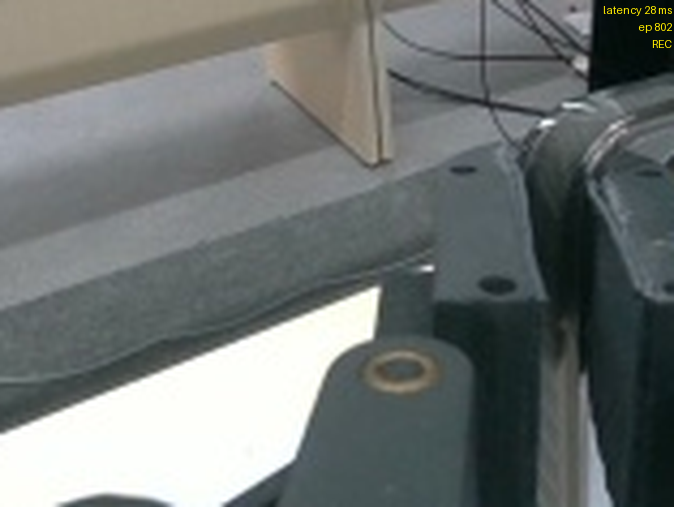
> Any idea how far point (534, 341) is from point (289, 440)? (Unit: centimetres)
Roughly 39 cm.
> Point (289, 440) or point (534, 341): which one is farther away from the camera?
Point (289, 440).
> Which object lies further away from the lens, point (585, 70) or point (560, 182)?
Point (585, 70).
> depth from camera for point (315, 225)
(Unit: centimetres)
Roughly 183 cm.
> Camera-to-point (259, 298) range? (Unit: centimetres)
Roughly 166 cm.
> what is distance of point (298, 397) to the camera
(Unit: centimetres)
Roughly 50 cm.
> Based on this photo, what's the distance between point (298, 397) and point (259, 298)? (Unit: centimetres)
Roughly 117 cm.
